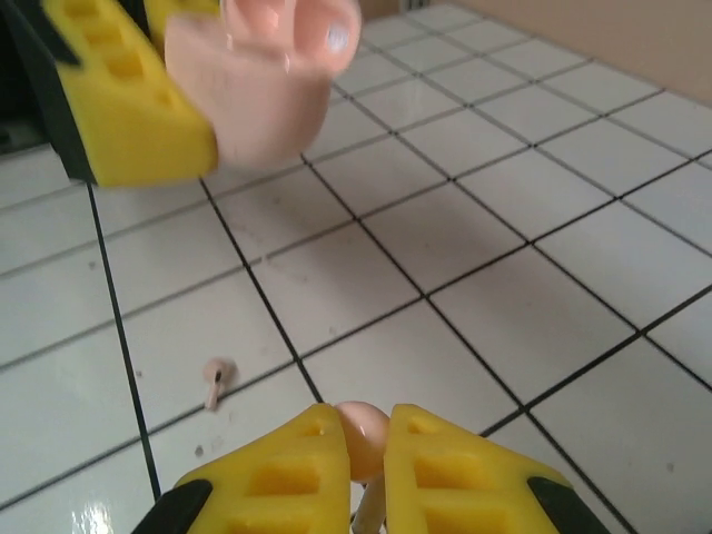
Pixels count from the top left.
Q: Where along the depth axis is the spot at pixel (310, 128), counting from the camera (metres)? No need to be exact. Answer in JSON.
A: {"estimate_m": 0.11}
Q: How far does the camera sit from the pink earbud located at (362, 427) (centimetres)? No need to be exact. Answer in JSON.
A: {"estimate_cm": 9}
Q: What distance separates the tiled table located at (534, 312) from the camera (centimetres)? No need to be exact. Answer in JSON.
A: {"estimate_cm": 30}
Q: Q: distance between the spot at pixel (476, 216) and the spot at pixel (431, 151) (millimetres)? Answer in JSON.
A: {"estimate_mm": 104}
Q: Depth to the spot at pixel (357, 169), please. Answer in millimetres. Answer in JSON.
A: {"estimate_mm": 426}
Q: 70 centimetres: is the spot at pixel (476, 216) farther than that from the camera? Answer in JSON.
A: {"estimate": false}
